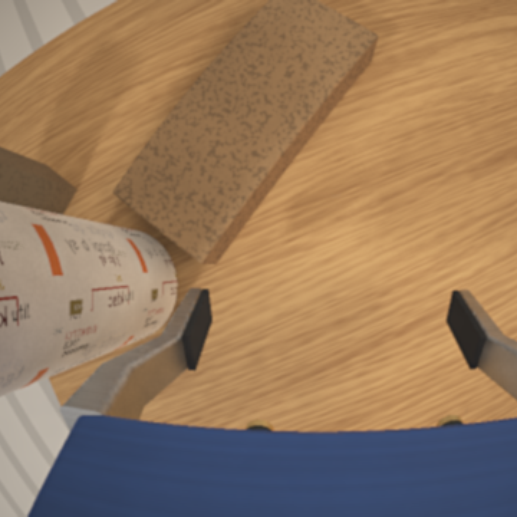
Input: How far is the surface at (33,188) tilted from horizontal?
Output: around 90°
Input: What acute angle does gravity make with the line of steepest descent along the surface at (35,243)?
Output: around 0°
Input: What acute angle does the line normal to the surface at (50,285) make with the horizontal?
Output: around 0°
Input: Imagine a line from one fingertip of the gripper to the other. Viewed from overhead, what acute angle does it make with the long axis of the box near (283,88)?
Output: around 54°
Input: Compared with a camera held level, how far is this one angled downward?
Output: around 82°
